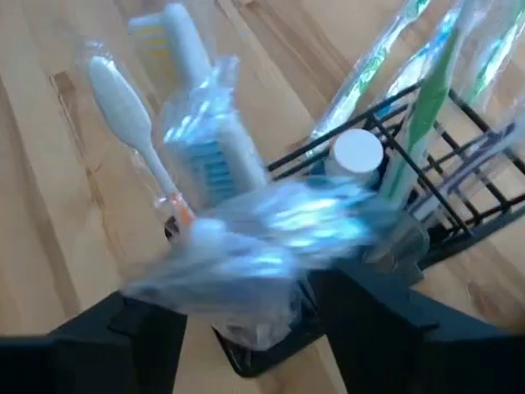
Reaching the white-capped toothpaste tube located at [354, 155] means the fingers travel 0.048 m right, 0.017 m up and 0.058 m forward.
